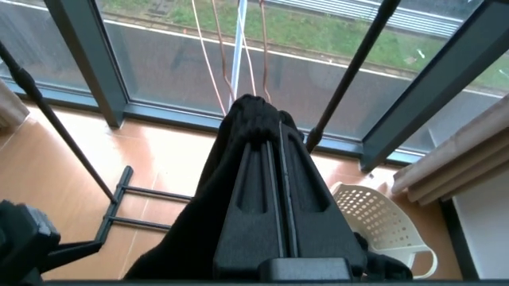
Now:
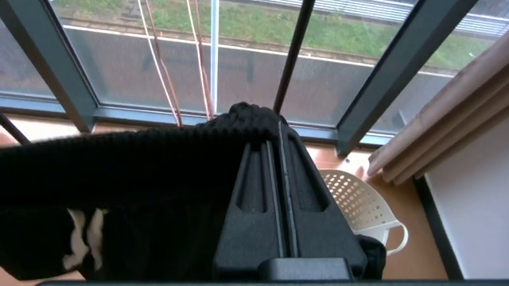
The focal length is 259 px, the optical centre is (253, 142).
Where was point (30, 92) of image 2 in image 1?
[65, 84]
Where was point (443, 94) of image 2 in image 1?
[485, 118]
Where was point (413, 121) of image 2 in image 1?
[447, 143]
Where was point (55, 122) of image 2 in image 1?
[87, 115]
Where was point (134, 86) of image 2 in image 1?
[164, 85]
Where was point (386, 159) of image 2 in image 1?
[414, 178]
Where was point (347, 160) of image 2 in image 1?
[370, 175]
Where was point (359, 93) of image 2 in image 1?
[391, 108]
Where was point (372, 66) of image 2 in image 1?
[408, 82]
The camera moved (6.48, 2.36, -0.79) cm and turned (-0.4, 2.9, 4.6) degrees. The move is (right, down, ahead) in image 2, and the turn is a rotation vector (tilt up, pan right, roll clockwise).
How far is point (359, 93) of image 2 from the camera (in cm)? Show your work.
Same point in image 1: (391, 108)
Lens distortion: small
Without the rotation = (391, 108) rotated by (0.4, -2.9, -4.6) degrees = (372, 97)
Parallax in x = 372 - 359 = 13 px
Pixels from centre = 372 - 253 = 119 px
Depth = (focal length × move right - pixels from centre × move ahead) / parallax = (259 × 6.48 - 119 × (-0.79)) / 13 = (1678.32 - (-94.01)) / 13 = 1772.33 / 13 = 136.3 cm
